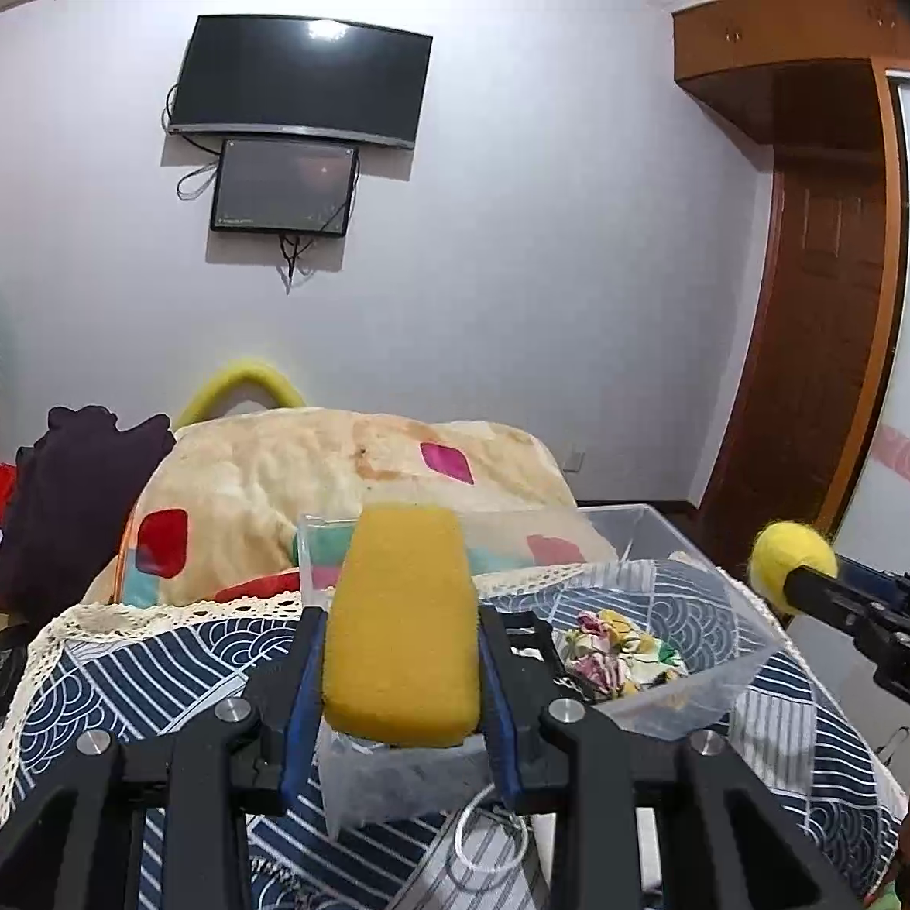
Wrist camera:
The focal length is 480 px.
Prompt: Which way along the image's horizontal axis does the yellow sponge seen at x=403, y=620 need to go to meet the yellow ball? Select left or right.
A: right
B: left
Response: A

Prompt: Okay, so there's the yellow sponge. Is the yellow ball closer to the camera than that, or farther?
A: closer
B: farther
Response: B

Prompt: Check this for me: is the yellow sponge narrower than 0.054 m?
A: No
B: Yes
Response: B

